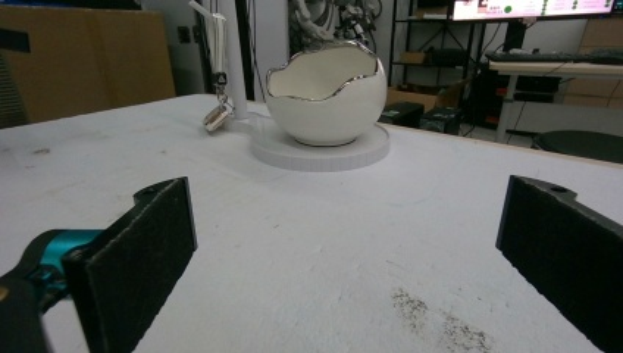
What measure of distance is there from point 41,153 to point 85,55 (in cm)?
119.6

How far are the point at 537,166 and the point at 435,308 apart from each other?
0.242m

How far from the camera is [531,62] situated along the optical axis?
121.5cm

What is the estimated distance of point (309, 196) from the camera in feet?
0.906

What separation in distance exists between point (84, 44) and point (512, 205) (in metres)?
1.647

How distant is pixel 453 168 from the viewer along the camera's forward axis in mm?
323

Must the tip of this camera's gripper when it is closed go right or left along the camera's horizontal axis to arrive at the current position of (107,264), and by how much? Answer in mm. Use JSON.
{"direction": "left", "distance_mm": 46}

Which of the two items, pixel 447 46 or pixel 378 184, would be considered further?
pixel 447 46

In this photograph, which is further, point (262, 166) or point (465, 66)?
point (465, 66)

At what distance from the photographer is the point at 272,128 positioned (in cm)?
41.8

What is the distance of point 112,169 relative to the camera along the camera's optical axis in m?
0.339

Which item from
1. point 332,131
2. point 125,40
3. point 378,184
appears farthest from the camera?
point 125,40

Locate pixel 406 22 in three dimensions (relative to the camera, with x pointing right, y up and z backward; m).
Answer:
(0.876, 1.411, -2.932)

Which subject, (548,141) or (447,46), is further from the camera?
(447,46)

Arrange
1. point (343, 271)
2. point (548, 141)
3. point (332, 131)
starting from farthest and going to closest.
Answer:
point (548, 141)
point (332, 131)
point (343, 271)

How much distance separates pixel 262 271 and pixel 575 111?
1.869m

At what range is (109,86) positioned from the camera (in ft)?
4.635

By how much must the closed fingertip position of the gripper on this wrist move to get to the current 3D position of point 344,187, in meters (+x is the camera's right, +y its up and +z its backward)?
(0.021, -0.004, -0.178)

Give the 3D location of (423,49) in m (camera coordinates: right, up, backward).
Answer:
(1.062, 1.194, -3.001)

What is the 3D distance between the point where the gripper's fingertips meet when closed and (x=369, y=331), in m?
0.082

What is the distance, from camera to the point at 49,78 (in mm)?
1239

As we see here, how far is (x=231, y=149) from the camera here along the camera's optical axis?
388 millimetres

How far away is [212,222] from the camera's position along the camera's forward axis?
243mm

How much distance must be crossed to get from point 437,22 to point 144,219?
3.306m

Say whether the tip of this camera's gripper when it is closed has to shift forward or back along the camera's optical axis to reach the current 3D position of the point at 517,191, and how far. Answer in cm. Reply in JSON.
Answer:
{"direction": "back", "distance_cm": 2.4}

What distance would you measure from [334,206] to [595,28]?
231.5 centimetres

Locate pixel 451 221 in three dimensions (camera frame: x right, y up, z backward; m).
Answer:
(0.105, -0.034, -0.237)
